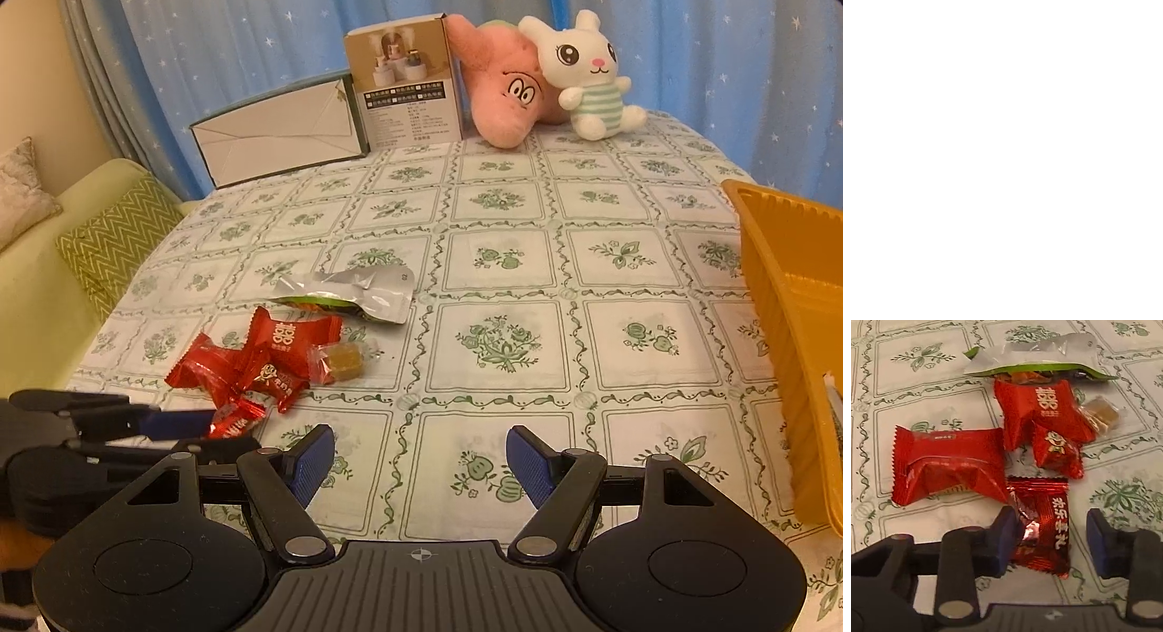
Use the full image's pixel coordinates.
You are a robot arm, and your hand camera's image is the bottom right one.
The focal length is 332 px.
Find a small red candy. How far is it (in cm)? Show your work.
Location: (1057, 450)
Opposite edges: (1052, 469), (1064, 438)
Size in pixels = sqrt((1064 - 1052)^2 + (469 - 438)^2) = 33 px
Real size: about 1.9 cm
Distance = focal length * real size / size in pixels = 332 * 1.9 / 33 = 19.1 cm
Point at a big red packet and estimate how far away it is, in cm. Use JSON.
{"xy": [949, 465], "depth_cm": 15.8}
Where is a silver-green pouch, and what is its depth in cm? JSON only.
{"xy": [1040, 357], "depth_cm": 23.3}
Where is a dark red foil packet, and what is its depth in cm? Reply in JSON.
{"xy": [1046, 531], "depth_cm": 15.2}
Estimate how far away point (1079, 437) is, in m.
0.20
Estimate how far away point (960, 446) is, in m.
0.17
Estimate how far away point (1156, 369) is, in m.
0.28
